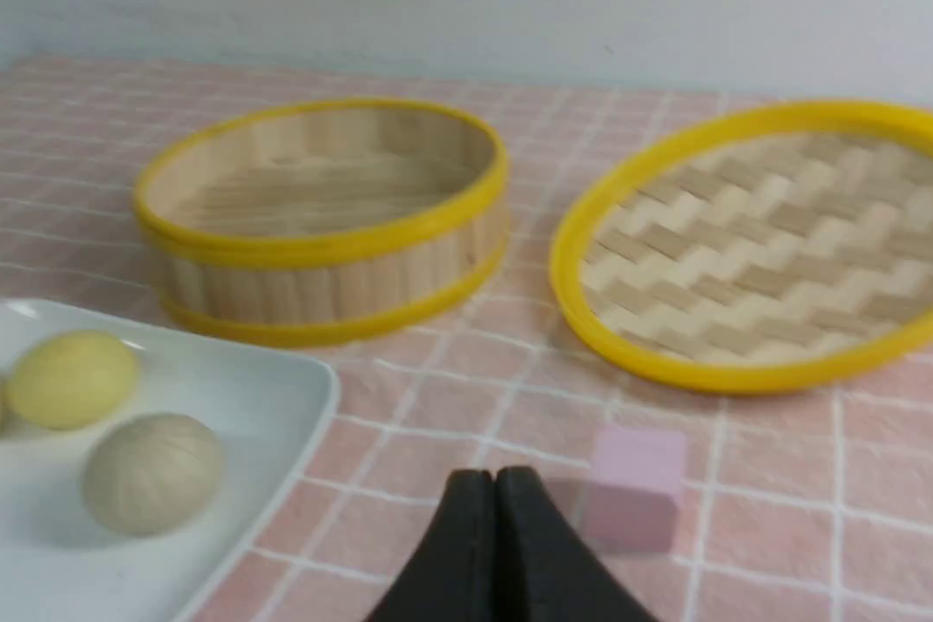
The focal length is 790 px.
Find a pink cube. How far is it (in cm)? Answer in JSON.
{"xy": [638, 462], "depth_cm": 29.5}
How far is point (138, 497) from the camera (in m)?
0.304
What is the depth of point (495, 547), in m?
0.093
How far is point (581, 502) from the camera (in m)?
0.327
